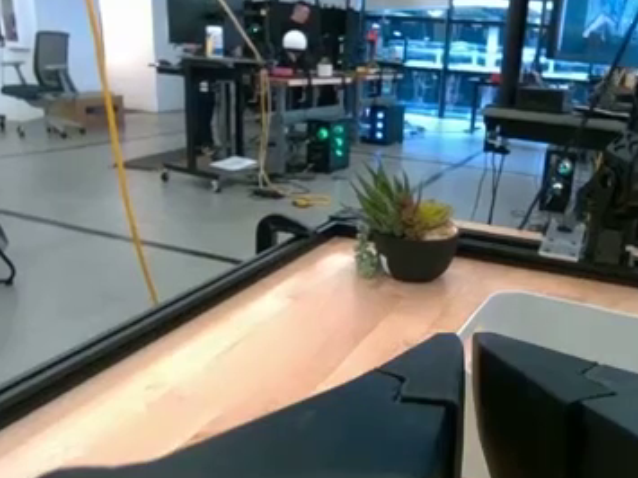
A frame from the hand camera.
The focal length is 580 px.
Along the viewing direction, how far away is point (247, 198)? (in meters) -> 4.06
Give an estimate of the distance between point (297, 327) and point (81, 178). (in meters) -> 4.25
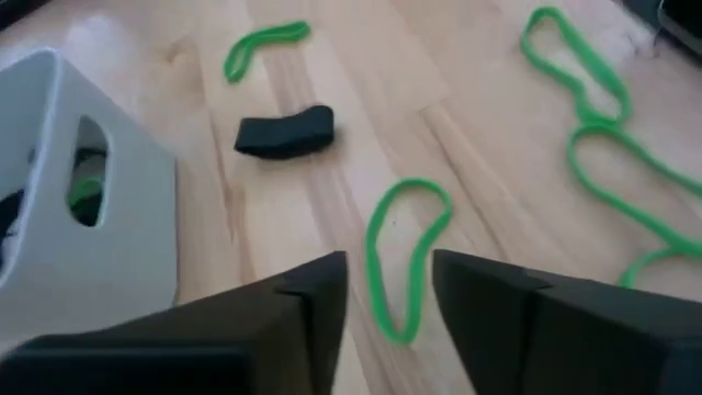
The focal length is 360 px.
Along the viewing direction, how far away is point (566, 267)? (in meters) -> 0.14
Give an estimate of the distance between point (341, 55) and point (366, 121). (in meters) -> 0.06
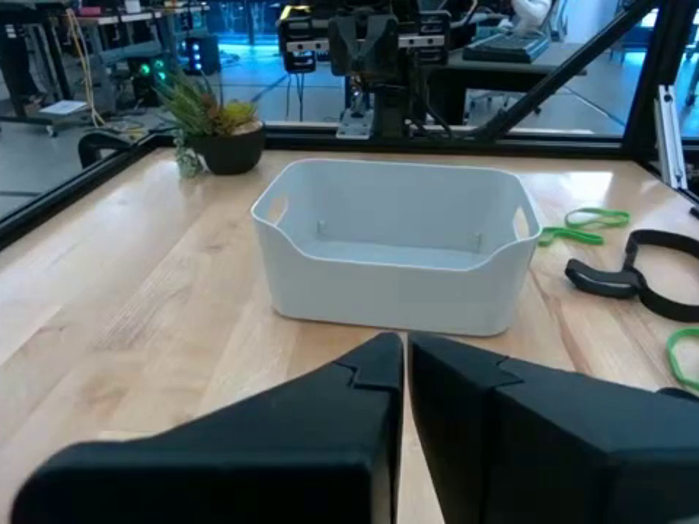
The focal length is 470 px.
Along the viewing direction, how far away is point (29, 185)? (in meters) -> 2.71
Give an estimate of the distance between point (654, 86) and point (581, 101). (in meters) -> 3.15
